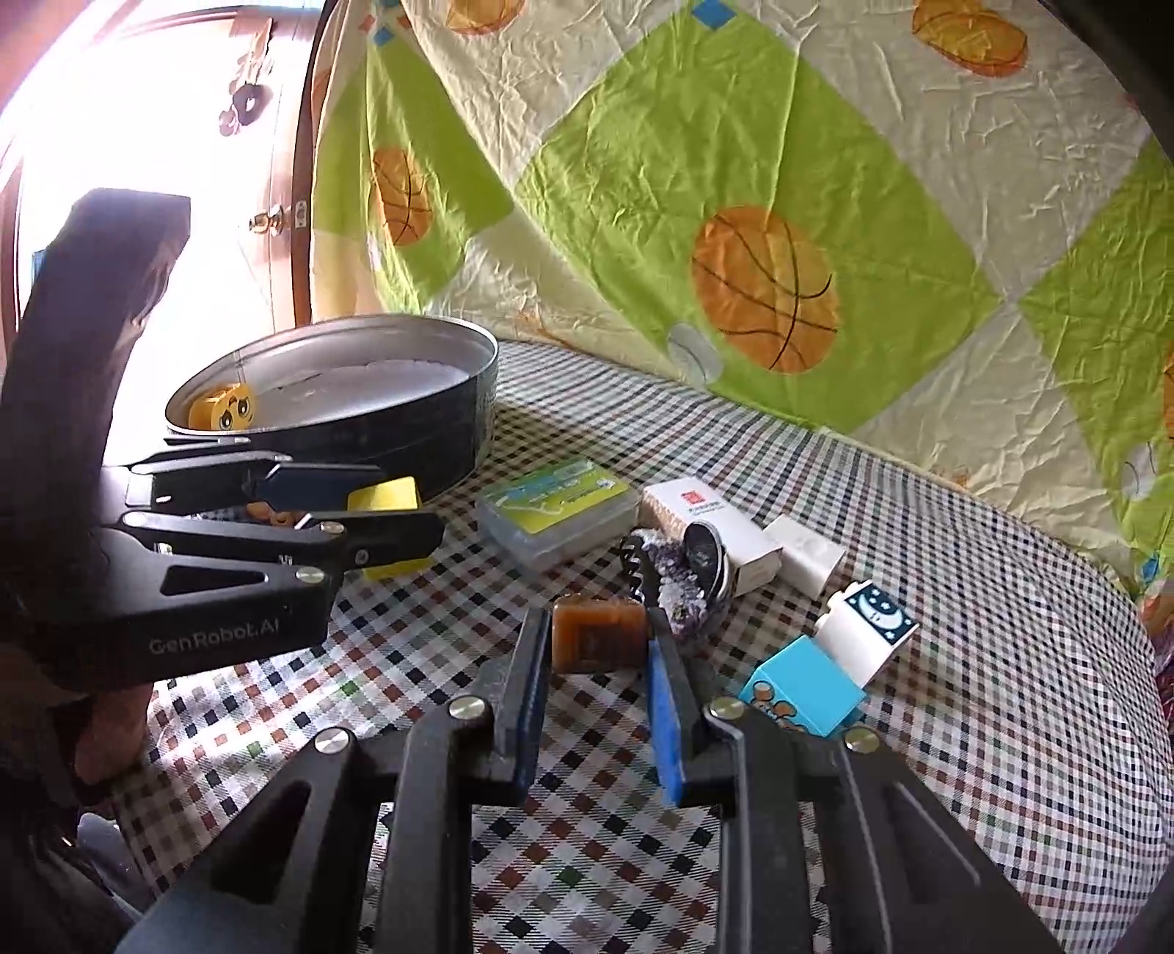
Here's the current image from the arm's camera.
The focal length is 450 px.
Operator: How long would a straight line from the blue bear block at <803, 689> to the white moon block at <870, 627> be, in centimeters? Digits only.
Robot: 5.7
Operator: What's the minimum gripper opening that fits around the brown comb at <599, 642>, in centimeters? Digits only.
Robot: 2.6
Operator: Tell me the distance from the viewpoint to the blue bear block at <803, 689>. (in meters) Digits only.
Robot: 0.141
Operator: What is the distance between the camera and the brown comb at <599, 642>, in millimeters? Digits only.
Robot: 113
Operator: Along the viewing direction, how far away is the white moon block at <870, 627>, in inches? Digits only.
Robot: 6.7
